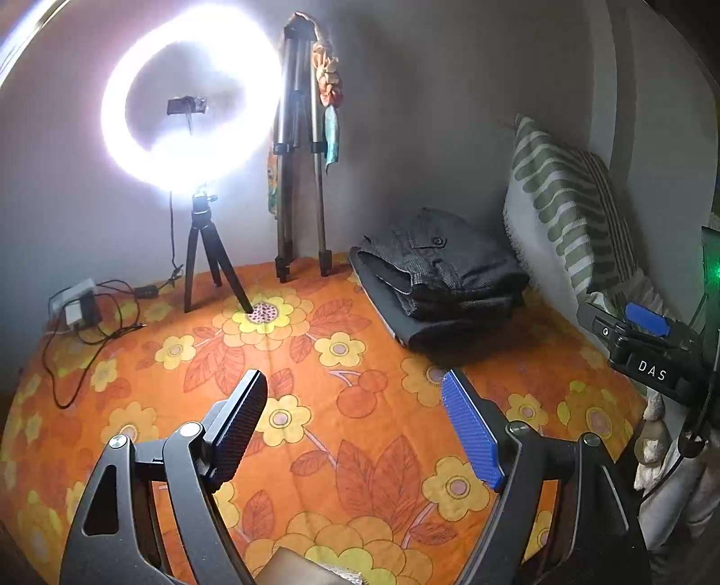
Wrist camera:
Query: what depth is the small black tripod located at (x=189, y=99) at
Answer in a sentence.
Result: The z-distance from the camera to the small black tripod located at (x=189, y=99) is 11.0 inches.
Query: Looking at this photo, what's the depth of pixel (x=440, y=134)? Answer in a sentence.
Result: In this image, the depth of pixel (x=440, y=134) is roughly 19.9 inches.
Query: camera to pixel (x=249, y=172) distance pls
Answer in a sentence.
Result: In this image, the depth of pixel (x=249, y=172) is roughly 17.3 inches.
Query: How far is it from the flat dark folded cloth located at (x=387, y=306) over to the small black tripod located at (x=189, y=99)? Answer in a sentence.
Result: Measured in 3D, the distance from the flat dark folded cloth located at (x=387, y=306) to the small black tripod located at (x=189, y=99) is 17.2 inches.
